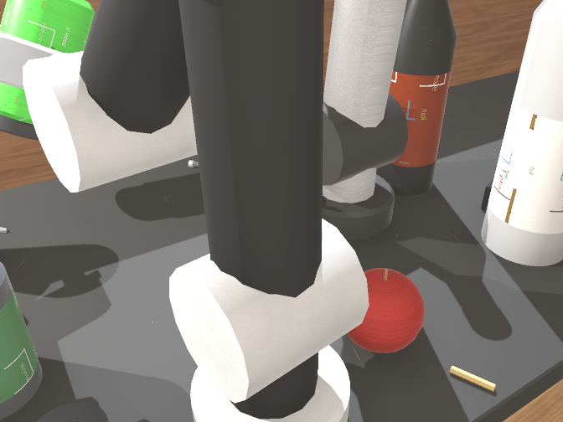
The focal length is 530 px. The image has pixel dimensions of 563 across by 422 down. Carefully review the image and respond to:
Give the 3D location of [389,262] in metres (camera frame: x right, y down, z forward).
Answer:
(0.110, 0.052, 0.526)

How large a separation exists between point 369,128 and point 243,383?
30.7 cm

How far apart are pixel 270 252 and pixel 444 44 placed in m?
0.381

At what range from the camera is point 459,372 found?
1.315 feet

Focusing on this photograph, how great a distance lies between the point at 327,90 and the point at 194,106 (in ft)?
0.923

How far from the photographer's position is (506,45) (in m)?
1.265

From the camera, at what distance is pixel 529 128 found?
1.512 ft

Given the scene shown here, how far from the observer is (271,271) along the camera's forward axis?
0.896ft

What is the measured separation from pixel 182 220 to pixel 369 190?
21.0 centimetres

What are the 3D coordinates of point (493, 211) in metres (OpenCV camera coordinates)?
(0.217, 0.001, 0.527)

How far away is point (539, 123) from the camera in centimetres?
45.1

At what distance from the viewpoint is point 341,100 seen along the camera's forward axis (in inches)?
19.54

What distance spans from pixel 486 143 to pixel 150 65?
2.022ft

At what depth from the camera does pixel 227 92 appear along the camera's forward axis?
0.743 ft

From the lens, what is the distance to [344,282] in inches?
11.99

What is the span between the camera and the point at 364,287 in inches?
12.34

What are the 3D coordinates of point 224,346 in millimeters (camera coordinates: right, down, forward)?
(-31, 72, 283)
